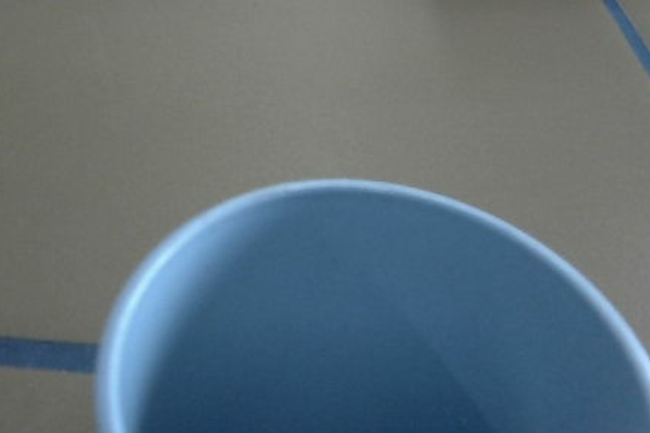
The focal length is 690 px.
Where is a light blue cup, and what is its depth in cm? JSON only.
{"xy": [323, 328], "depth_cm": 14.3}
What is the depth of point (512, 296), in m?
0.127
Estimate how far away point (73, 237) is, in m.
0.252
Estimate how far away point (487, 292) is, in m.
0.130
